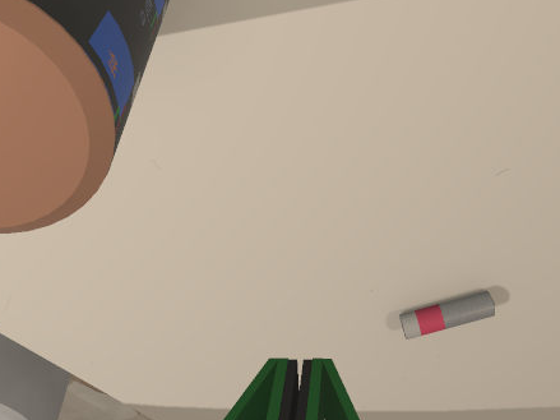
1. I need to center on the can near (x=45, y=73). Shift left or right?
left
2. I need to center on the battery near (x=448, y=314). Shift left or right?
right
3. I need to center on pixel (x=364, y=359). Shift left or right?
right
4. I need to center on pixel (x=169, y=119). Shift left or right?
left
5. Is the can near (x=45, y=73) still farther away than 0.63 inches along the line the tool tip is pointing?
Yes
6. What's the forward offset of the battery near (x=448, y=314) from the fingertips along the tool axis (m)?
0.187
